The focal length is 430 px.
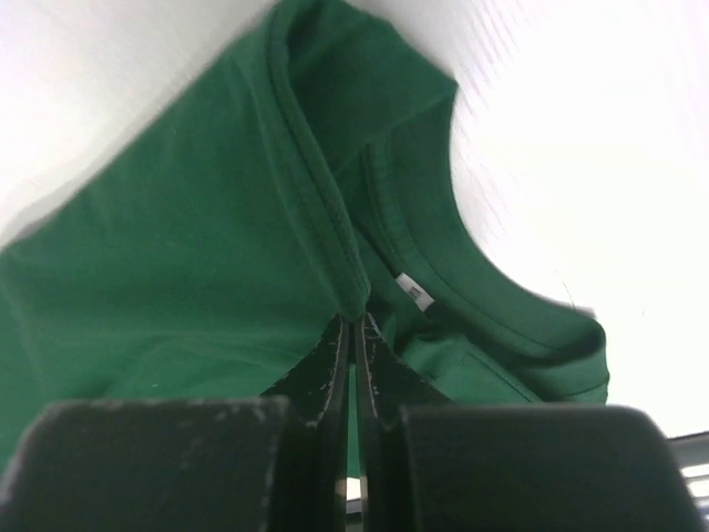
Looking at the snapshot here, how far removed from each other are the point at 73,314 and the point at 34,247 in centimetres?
3.6

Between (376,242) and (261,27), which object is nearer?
(261,27)

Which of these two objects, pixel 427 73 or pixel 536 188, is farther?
pixel 536 188

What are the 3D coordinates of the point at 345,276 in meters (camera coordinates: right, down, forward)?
(-0.004, 0.002, 0.151)

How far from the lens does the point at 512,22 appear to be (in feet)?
0.427

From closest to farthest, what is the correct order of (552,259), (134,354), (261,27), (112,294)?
1. (261,27)
2. (552,259)
3. (112,294)
4. (134,354)

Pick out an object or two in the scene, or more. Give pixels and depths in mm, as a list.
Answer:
- white label [415,293]: 188 mm
- collar [465,278]: 185 mm

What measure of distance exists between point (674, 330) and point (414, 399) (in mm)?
186

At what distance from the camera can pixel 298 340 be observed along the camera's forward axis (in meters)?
0.197

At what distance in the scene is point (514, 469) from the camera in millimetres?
29

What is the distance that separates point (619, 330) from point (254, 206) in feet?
0.579

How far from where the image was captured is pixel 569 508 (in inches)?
1.10

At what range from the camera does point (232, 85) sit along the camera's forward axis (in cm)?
14.5

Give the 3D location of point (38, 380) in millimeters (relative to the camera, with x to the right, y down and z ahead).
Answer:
(-194, 67, 258)

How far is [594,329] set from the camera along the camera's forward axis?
193 millimetres

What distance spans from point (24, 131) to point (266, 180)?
0.109 m

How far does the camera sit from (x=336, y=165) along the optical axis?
0.155m

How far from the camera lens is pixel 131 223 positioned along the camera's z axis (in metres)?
0.181
